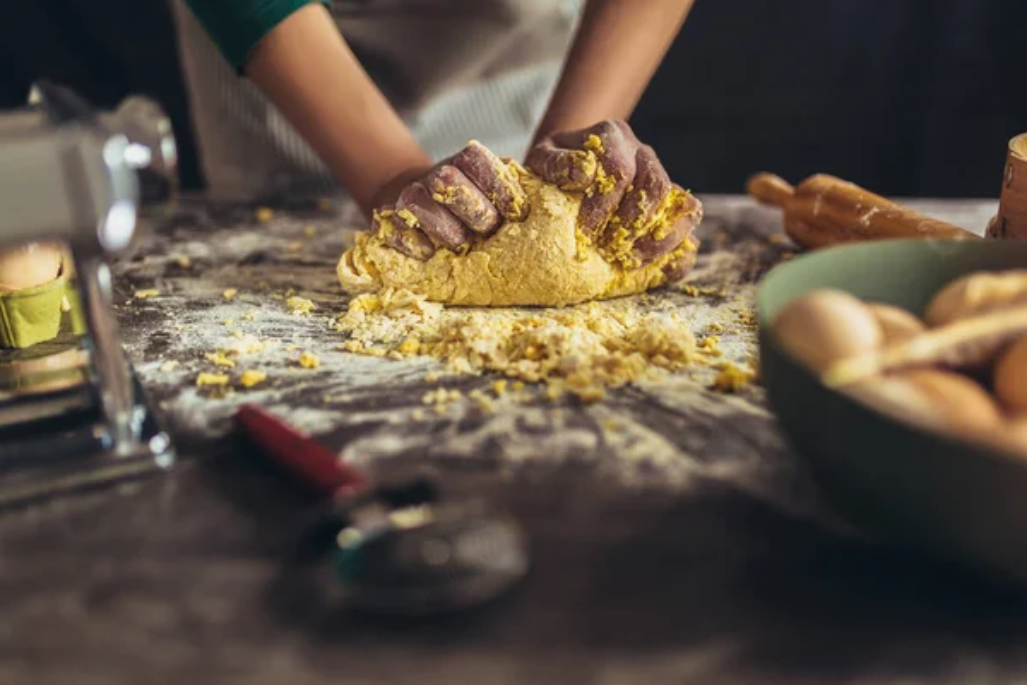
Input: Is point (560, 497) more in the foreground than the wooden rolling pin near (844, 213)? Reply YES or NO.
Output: YES
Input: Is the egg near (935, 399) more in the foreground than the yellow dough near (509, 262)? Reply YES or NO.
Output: YES
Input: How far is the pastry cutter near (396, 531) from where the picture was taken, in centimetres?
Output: 60.3 centimetres
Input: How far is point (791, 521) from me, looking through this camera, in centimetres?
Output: 65.4 centimetres
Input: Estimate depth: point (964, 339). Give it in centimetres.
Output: 63.9 centimetres
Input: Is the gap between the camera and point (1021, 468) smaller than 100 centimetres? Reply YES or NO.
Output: YES
